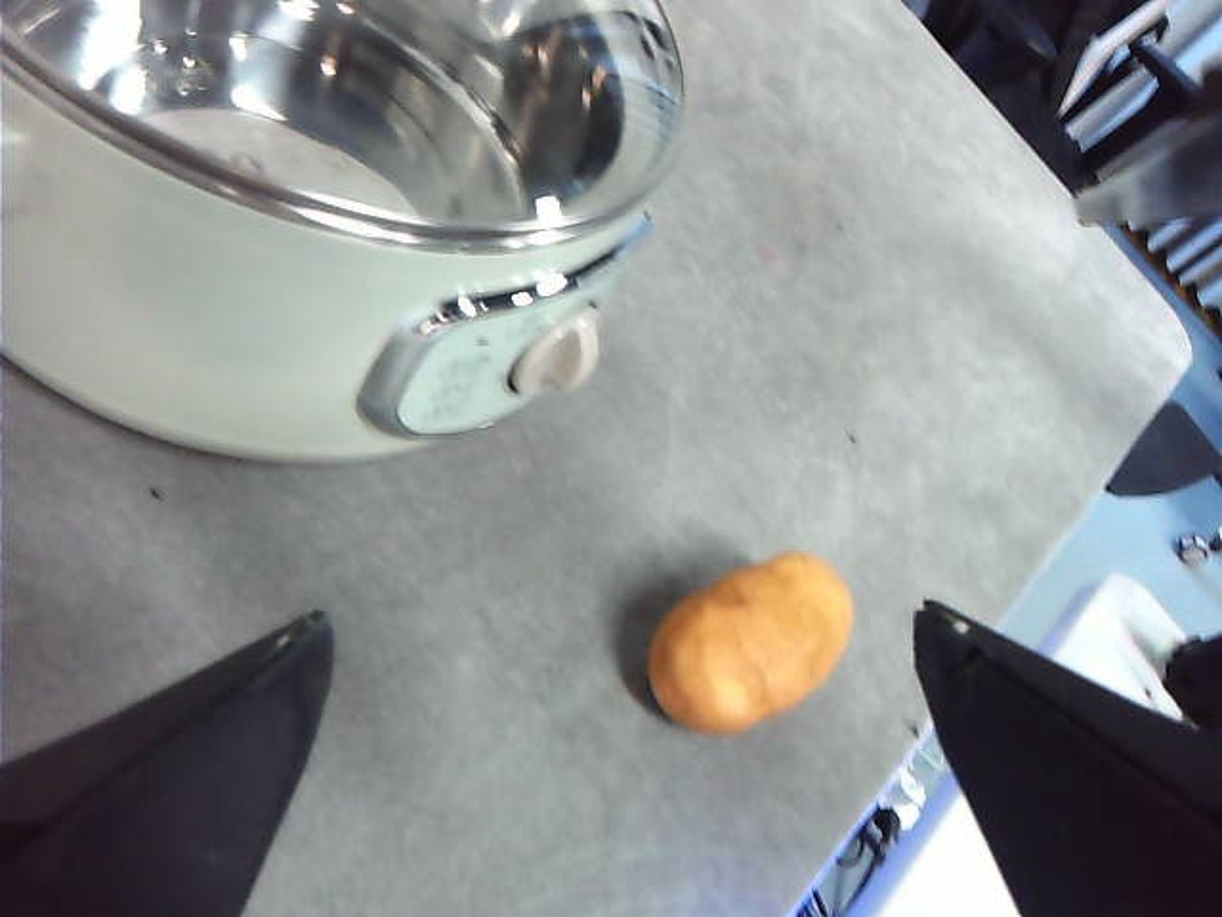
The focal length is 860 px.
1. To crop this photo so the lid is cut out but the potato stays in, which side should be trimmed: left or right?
left
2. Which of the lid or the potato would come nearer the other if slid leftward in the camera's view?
the potato
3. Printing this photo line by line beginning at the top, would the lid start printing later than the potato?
no
